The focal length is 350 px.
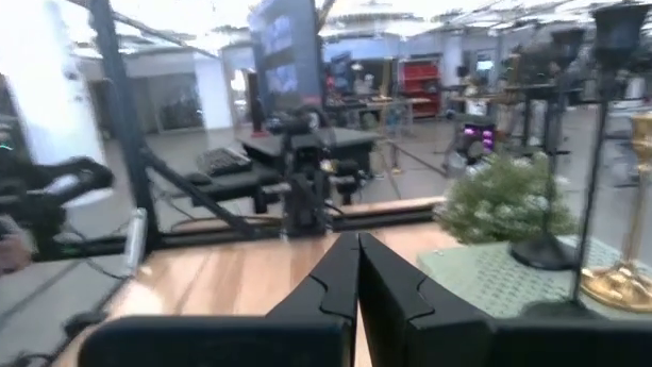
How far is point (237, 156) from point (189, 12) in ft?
13.088

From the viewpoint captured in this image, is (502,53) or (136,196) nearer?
(136,196)

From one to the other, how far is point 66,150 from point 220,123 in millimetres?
1799

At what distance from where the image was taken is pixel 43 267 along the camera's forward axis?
74.2 cm

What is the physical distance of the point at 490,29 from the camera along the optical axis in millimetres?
4799

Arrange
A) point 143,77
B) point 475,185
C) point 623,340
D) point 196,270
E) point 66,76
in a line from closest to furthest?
point 623,340
point 475,185
point 196,270
point 66,76
point 143,77

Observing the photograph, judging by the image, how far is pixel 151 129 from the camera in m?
4.598

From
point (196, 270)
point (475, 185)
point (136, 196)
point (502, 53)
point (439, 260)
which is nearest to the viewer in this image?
point (439, 260)

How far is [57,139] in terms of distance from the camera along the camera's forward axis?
11.133 feet

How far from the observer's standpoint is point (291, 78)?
1.212m

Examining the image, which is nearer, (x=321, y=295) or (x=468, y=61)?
(x=321, y=295)

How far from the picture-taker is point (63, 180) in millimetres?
816

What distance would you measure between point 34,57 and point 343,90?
3461mm

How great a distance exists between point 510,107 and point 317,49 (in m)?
4.182

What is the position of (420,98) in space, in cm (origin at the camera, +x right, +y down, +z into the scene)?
(137.9, -123.9, 504.4)

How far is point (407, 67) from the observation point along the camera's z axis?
194.73 inches

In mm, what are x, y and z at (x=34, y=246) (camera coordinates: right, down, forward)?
(-640, 138, 746)

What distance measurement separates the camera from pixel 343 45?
4.854 metres

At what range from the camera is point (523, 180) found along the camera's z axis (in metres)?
0.463

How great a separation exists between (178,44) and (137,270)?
4493 mm

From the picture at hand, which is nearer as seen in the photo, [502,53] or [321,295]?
[321,295]

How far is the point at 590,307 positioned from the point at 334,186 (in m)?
0.434

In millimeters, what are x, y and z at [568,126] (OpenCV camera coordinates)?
(2971, -703, 4212)
